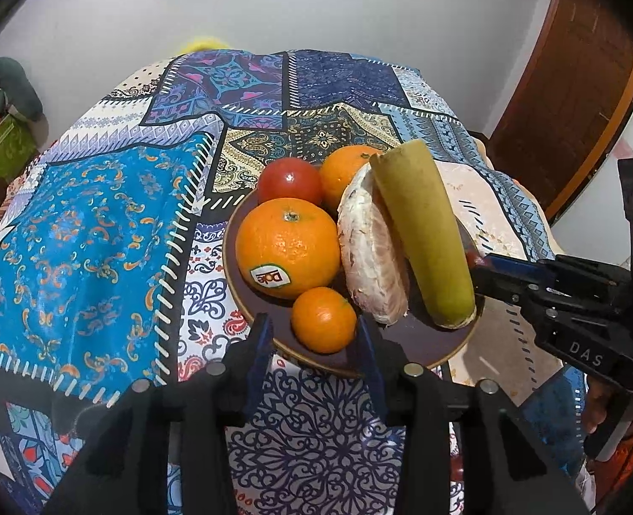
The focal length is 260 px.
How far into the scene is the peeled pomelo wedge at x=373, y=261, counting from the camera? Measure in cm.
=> Looks like 12.8cm.
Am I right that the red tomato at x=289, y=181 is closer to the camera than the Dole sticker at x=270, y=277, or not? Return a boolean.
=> False
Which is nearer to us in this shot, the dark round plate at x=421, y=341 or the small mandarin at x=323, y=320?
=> Pretty sure it's the small mandarin.
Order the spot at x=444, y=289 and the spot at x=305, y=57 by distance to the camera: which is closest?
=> The spot at x=444, y=289, by the look of it.
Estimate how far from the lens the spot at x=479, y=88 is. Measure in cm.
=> The depth is 126.9cm.
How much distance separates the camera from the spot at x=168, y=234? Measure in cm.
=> 16.1cm.
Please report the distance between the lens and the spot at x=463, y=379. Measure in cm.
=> Depth: 14.3cm.
